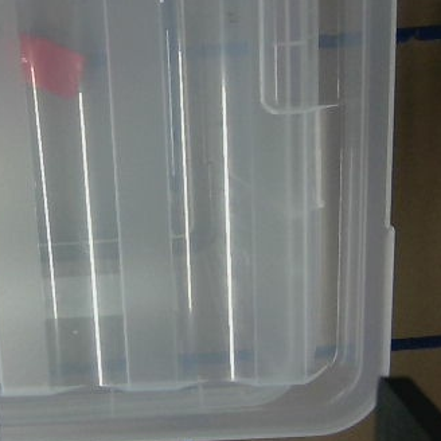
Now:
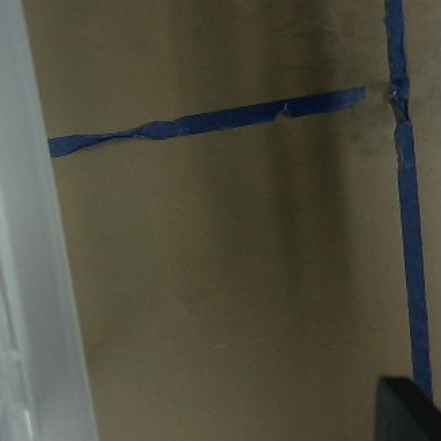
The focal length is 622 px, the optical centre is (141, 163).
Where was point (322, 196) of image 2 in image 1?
[434, 100]
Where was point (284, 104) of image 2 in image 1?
[416, 30]
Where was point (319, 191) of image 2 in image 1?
[432, 96]
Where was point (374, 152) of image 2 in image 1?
out of view
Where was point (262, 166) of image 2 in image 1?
[395, 74]
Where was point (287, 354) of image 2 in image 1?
[394, 216]
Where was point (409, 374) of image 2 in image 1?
out of view
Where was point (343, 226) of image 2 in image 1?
out of view
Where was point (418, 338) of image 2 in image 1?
out of view
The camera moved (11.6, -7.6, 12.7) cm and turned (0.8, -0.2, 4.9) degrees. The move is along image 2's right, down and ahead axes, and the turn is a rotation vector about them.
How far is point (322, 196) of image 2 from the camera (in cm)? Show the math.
In image 1: (434, 100)
Lens distortion: small
Without the rotation = (434, 100) rotated by (-0.8, 0.2, -4.9) degrees = (430, 84)
Disparity in y = 84 - 196 = -112 px
Pixels from centre = 84 - 163 = -79 px
Depth = (focal length * move down - pixels from centre * move ahead) / disparity = (622 * (-7.6) - (-79) * 12.7) / (-112) = (-4727.2 - (-1003.3)) / (-112) = -3723.9 / (-112) = 33.2 cm
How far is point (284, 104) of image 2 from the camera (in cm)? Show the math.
In image 1: (416, 30)
Lens distortion: small
Without the rotation = (416, 30) rotated by (-0.8, 0.2, -4.9) degrees = (406, 16)
Disparity in x = 406 - 284 = 122 px
Pixels from centre = 406 - 141 = 265 px
Depth = (focal length * move right - pixels from centre * move ahead) / disparity = (622 * 11.6 - 265 * 12.7) / 122 = (7215.2 - 3365.5) / 122 = 3849.7 / 122 = 31.6 cm
